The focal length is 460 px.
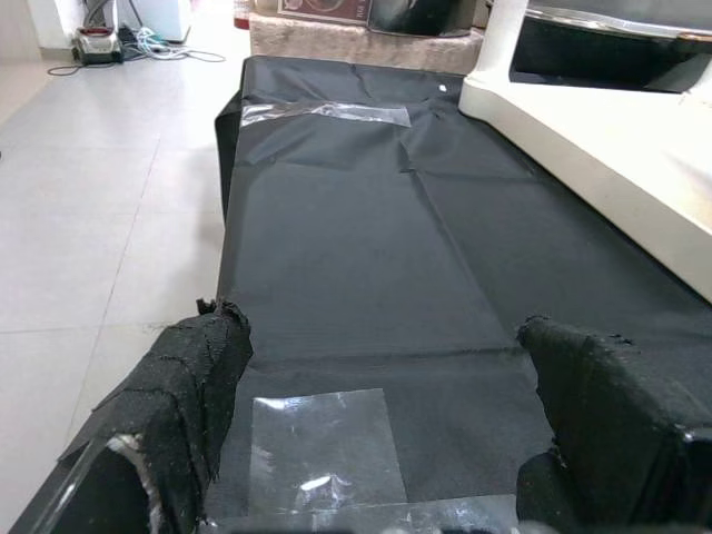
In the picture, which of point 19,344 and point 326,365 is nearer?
point 326,365

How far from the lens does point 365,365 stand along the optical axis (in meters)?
0.212

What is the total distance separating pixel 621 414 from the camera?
0.231 feet

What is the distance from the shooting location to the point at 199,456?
0.076m

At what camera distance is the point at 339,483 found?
165 mm

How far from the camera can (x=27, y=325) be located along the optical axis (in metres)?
1.055

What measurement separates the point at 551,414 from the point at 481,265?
204 millimetres

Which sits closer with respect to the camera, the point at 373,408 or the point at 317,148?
the point at 373,408

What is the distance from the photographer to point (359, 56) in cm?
97.0

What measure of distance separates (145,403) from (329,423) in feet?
0.425

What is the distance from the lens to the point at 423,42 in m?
0.980

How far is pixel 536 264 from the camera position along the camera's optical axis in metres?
0.300

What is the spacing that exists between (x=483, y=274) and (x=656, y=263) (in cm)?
14.7

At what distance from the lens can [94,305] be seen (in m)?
1.133

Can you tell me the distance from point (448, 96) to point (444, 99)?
0.022m

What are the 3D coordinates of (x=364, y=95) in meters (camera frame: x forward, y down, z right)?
(0.556, -0.212, 0.005)

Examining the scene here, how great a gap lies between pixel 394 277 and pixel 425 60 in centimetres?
87.5

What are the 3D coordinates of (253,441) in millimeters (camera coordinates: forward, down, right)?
(176, 68, -42)

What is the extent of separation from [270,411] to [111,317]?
3.562 ft

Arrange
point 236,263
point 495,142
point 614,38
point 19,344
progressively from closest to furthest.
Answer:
point 236,263, point 495,142, point 614,38, point 19,344

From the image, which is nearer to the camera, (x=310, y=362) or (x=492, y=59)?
(x=310, y=362)

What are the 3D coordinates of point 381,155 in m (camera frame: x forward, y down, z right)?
(0.412, -0.102, 0.019)

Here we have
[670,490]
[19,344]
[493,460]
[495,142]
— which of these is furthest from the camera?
[19,344]
